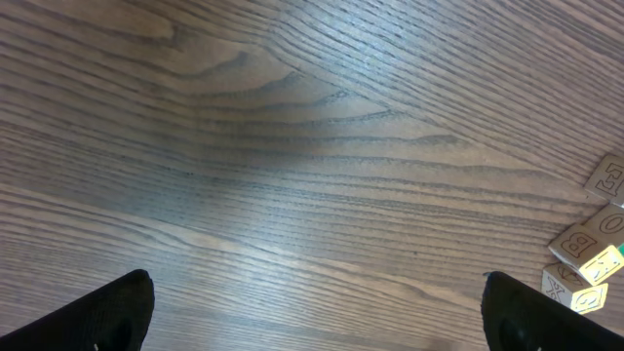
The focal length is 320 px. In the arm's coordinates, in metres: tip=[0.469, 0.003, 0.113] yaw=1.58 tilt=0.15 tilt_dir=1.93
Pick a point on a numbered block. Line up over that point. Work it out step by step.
Numbered block: at (566, 288)
Going straight down, the gripper lands at: (285, 156)
Gap right in the image ≈ 0.224 m
Gap up in the image ≈ -0.113 m
Image right, in the arm's axes = (cos(yaw), sin(yaw)) = (cos(1.58), sin(1.58)) = (-0.009, 1.000)
Image up, in the arm's axes = (-sin(yaw), cos(yaw)) = (-1.000, -0.009)
Move = gap right * image right + gap up * image up = 0.224 * (-0.009, 1.000) + (-0.113) * (-1.000, -0.009) = (0.111, 0.225) m
Target = tip + move = (0.469, 0.003) + (0.111, 0.225) = (0.580, 0.228) m
Length of the move = sqrt(0.111^2 + 0.225^2) = 0.251 m
Lined up already (within 0.02 m)? 0.251 >= 0.02, so no
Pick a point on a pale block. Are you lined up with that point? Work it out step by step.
Pale block: at (605, 181)
Going straight down, the gripper lands at: (285, 156)
Gap right in the image ≈ 0.232 m
Gap up in the image ≈ -0.023 m
Image right, in the arm's axes = (cos(yaw), sin(yaw)) = (cos(1.58), sin(1.58)) = (-0.009, 1.000)
Image up, in the arm's axes = (-sin(yaw), cos(yaw)) = (-1.000, -0.009)
Move = gap right * image right + gap up * image up = 0.232 * (-0.009, 1.000) + (-0.023) * (-1.000, -0.009) = (0.021, 0.232) m
Target = tip + move = (0.469, 0.003) + (0.021, 0.232) = (0.490, 0.235) m
Length of the move = sqrt(0.021^2 + 0.232^2) = 0.233 m
Lined up (within 0.02 m)? 0.233 >= 0.02, so no
